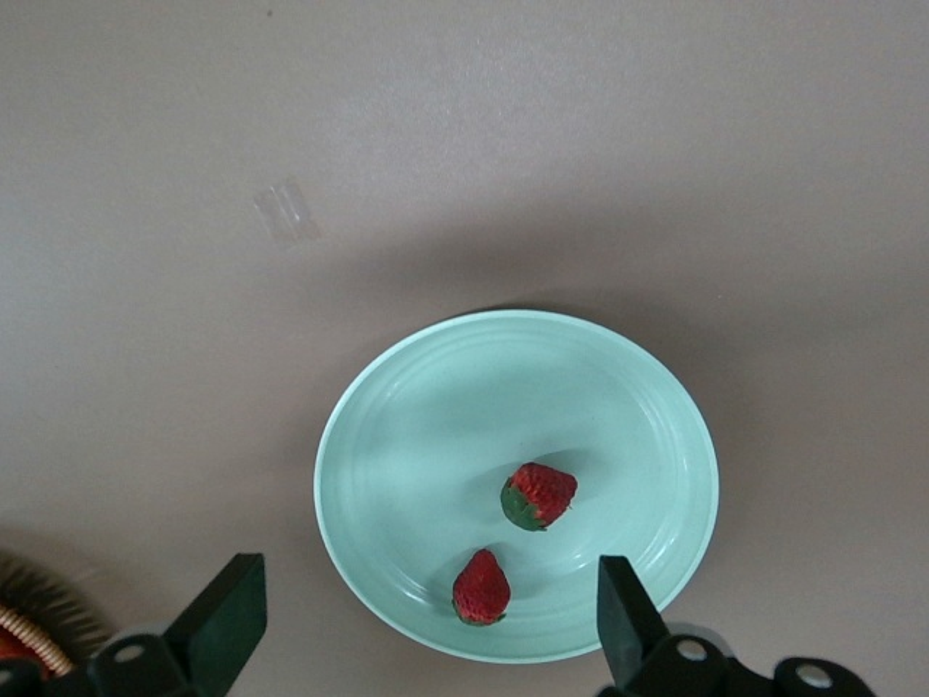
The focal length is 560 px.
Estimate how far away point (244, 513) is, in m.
0.31
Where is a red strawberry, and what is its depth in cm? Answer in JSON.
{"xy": [482, 588], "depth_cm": 29.4}
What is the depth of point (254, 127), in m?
0.25
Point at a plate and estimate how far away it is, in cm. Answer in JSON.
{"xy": [485, 392], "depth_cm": 28.2}
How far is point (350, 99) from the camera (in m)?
0.25
